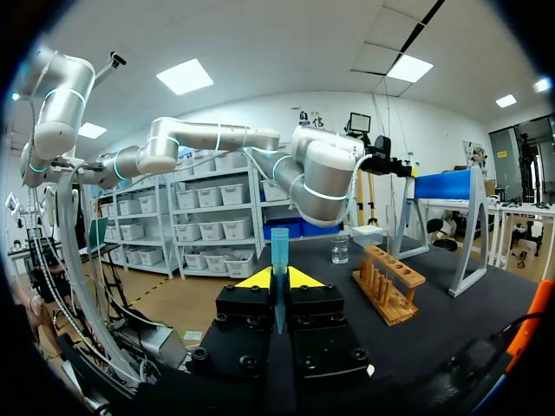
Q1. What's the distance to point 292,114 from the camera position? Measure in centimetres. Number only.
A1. 253.6

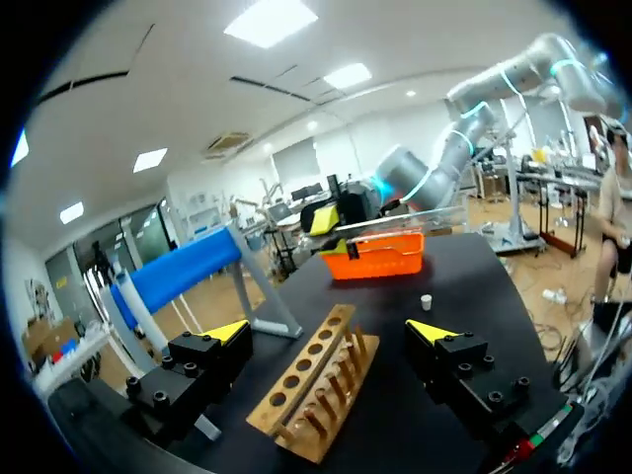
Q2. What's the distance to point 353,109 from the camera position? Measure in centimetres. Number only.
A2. 379.2

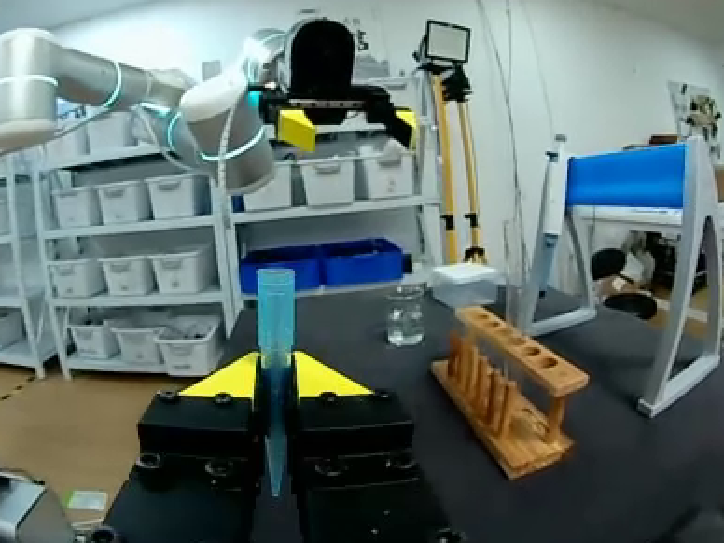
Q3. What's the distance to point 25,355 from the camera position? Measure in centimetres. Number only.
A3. 188.5

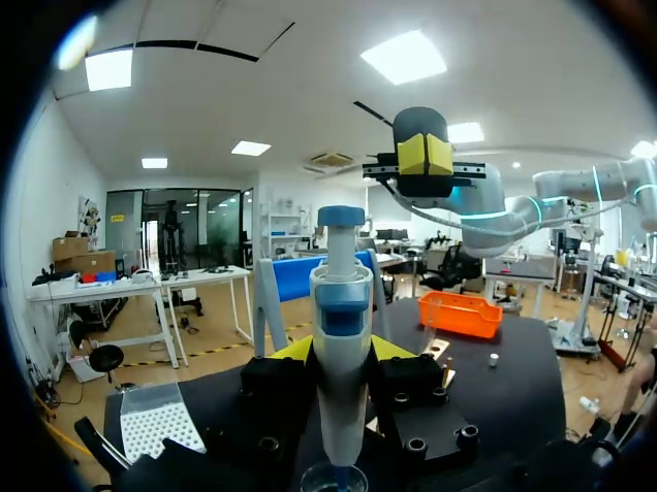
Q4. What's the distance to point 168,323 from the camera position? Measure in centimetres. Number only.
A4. 213.5

